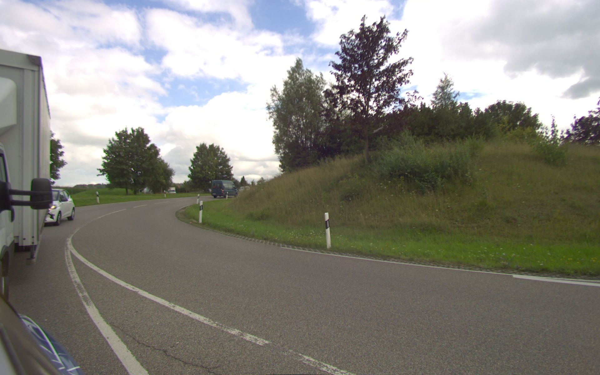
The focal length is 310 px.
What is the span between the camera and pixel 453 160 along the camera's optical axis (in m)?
14.2

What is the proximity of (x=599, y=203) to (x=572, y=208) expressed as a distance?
3.82 feet

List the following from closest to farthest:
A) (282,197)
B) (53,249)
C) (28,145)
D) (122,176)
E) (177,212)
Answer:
(28,145), (53,249), (282,197), (177,212), (122,176)

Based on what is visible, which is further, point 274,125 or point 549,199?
point 274,125

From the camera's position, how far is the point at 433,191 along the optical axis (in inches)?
524

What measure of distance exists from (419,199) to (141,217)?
15.1m

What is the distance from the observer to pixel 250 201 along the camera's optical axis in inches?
868

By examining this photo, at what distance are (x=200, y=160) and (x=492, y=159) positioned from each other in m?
59.2

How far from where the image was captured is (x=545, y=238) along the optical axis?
983 cm

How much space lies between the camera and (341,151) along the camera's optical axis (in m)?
26.2

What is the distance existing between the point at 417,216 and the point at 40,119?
1154cm

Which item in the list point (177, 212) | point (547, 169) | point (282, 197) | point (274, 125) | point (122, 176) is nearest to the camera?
point (547, 169)

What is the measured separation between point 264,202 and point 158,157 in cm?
3978

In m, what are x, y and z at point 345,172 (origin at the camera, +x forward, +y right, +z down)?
(18.24, 2.91, -0.81)

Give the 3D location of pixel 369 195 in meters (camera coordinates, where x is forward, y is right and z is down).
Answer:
(14.35, 3.42, 0.41)

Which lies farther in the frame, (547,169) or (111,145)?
(111,145)

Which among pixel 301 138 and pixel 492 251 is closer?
pixel 492 251

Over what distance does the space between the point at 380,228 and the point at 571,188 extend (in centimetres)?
766

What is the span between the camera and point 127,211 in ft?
73.0

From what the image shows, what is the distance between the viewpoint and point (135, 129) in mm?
52607

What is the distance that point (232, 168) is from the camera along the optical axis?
2878 inches

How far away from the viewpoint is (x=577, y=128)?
135 ft

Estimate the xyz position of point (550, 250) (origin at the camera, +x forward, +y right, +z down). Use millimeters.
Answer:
(8651, 7090, 1730)
